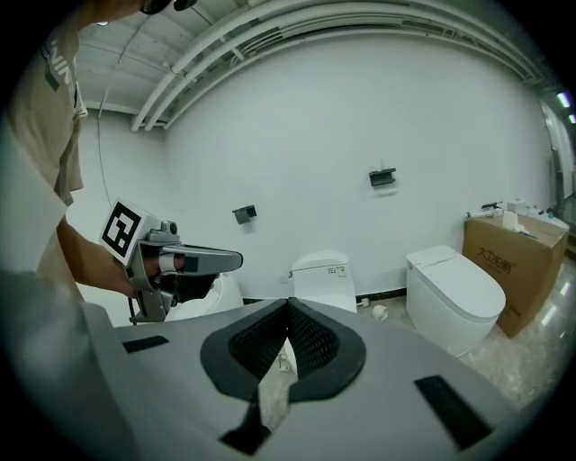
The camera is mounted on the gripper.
### Need depth of the surface at (251,222) from the camera. [meters] No need to be exact. Leave out the unit.
1.20

### Report the depth value at the surface at (165,230). [meters] No need to be exact. Leave out the unit.
0.16

### Tell me how far it is between the surface at (178,158) and the surface at (165,230). [meters] No need to be exact. Leave out the unit.
1.82

